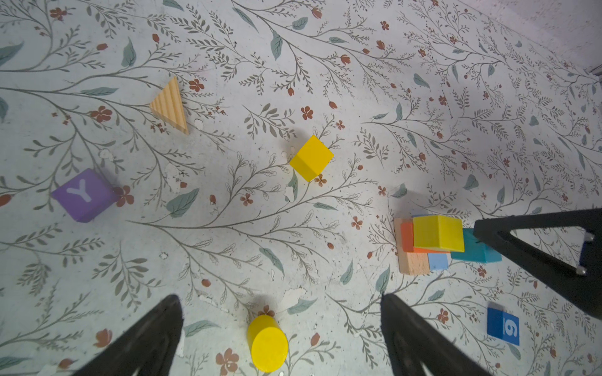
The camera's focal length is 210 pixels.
If you slide a sheet of paper up over the printed photo from its bottom edge, which of the yellow cylinder near (266, 338) or the purple block near (86, 195) gets hidden first?
Answer:
the yellow cylinder
Using top-left origin pixel coordinates, which of the yellow cylinder near (266, 338) or the tan ridged triangle has the minimum vertical coordinate?
Answer:
the tan ridged triangle
Which would a vertical shutter slit moving right-to-left across the frame expose last, the yellow cube near (314, 155) or the purple block near (86, 195)?
Answer:
the purple block
Would choosing the yellow cube near (314, 155) be an error if the request was for whichever of the yellow cube near (314, 155) and the tan ridged triangle is further left in the image?
Answer:
yes
If a level laser beam moves upward across the image from its bottom, which of the purple block near (86, 195) or the tan ridged triangle does it cross first?
Answer:
the purple block
Turned upside down by a half turn, would the image show the tan ridged triangle in its left half?
Answer:
no
